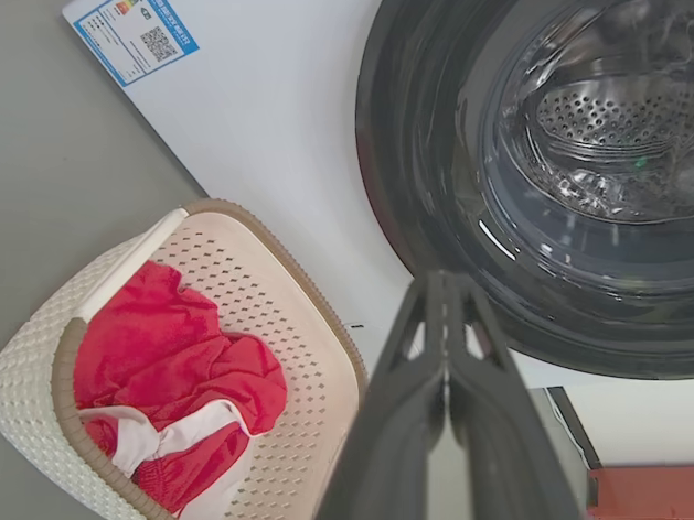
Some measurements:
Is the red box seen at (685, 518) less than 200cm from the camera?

Yes.

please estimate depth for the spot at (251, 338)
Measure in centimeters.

~59.8cm.

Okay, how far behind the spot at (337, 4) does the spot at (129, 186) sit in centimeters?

~16.4cm.

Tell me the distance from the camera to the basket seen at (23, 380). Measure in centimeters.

~40.6cm.

